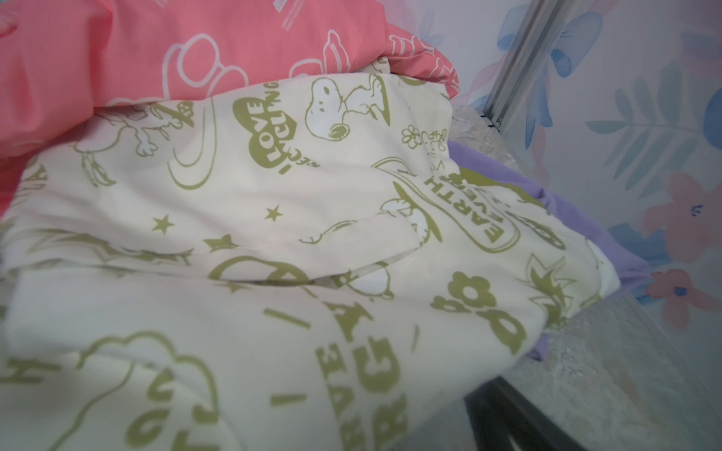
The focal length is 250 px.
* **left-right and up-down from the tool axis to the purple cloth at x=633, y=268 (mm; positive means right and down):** [212, 20]
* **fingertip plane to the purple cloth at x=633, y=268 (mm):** 85
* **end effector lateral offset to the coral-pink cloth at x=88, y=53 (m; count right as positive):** -0.10
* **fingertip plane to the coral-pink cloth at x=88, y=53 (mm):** 56
